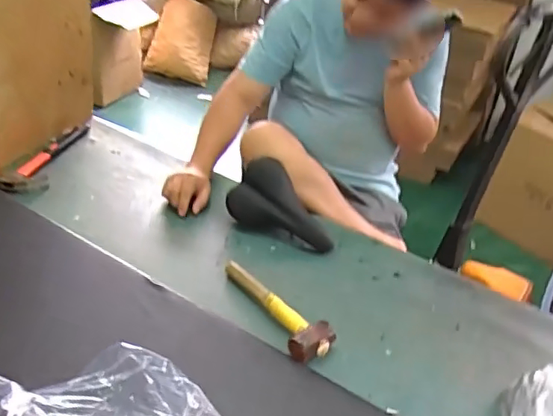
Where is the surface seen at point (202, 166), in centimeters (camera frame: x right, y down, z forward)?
(-18.1, -10.2, 138.8)

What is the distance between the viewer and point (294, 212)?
126.2 centimetres

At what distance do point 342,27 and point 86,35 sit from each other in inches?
26.11

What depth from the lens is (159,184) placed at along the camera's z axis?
4.543 feet

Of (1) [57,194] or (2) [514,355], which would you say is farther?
(1) [57,194]

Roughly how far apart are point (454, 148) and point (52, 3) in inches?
79.33

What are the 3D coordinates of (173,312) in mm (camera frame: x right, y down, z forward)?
(-185, 187, 1016)

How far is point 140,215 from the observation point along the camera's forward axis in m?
1.28

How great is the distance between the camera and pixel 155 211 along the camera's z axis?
1.30 m

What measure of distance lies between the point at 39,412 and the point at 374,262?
73.9 cm

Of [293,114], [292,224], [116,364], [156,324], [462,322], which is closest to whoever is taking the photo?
[116,364]

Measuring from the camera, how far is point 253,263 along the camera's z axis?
3.949ft

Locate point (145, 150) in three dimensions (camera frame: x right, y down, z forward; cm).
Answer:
(-34.7, -15.1, 149.6)

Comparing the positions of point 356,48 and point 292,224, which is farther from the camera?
point 356,48

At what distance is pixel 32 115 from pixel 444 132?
1995 mm

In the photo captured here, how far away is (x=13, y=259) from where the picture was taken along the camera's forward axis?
3.698 ft

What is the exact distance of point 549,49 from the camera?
1.38 meters

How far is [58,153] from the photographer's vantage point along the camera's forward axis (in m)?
1.42

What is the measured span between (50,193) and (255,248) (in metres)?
0.50

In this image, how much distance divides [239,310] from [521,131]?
81.30 inches

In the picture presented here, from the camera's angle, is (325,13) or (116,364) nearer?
(116,364)

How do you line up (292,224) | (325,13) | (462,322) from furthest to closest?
1. (325,13)
2. (292,224)
3. (462,322)

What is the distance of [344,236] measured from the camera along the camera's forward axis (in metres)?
1.25
